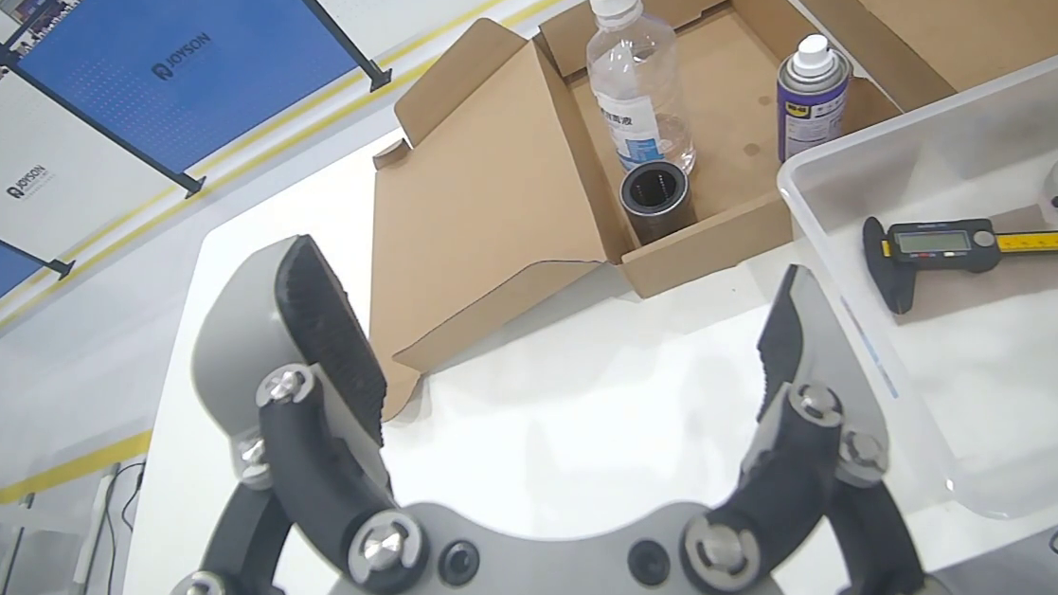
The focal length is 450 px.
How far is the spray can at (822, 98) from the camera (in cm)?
28.3
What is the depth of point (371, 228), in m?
0.548
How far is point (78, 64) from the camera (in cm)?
216.7
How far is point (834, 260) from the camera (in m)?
0.237
